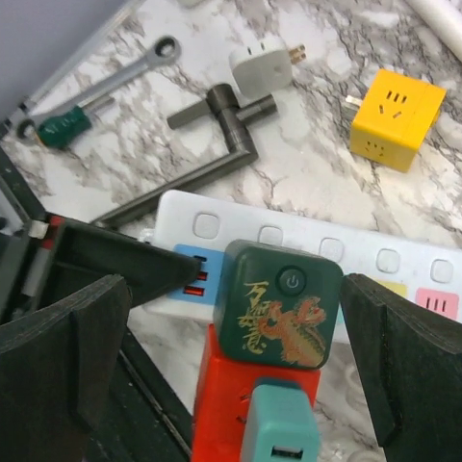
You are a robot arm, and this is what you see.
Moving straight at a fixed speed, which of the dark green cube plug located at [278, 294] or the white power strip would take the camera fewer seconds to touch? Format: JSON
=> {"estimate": "the dark green cube plug"}
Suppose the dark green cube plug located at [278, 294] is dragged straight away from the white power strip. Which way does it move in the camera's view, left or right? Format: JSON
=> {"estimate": "left"}
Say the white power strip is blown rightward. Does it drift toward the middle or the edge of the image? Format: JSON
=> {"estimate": "the edge"}
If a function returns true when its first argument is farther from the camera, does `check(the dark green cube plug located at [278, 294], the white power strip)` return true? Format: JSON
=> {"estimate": "no"}
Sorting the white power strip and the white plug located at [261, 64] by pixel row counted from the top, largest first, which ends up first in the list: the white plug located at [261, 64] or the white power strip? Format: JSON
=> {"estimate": "the white power strip"}
